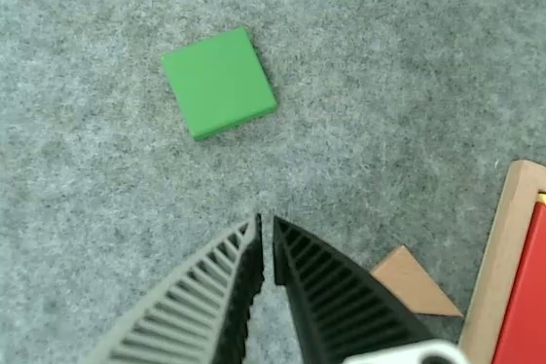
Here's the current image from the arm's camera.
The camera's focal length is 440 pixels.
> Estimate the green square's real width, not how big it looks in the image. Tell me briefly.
About 3.6 centimeters across.
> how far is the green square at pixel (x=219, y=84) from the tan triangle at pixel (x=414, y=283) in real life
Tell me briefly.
~10.7 centimeters
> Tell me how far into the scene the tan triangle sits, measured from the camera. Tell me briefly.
About 16.6 centimeters.
